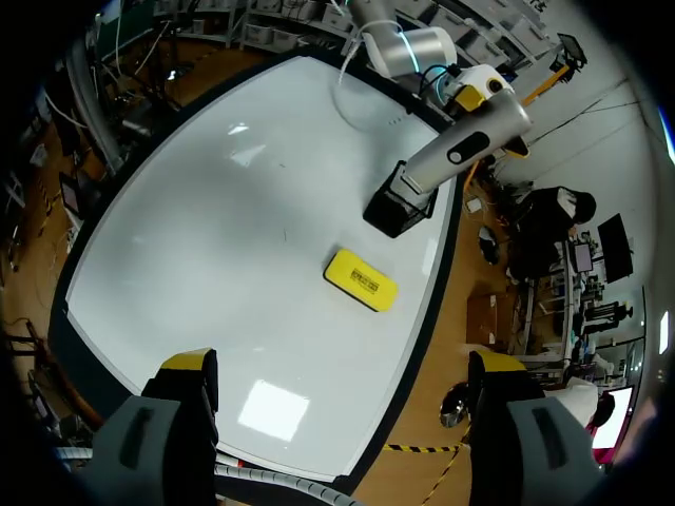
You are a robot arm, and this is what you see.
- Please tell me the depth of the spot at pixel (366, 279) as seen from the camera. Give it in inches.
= 12.7
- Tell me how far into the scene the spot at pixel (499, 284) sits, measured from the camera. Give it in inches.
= 66.7
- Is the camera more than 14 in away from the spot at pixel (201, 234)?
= No.
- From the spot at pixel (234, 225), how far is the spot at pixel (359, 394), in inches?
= 12.5
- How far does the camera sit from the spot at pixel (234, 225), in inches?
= 11.6
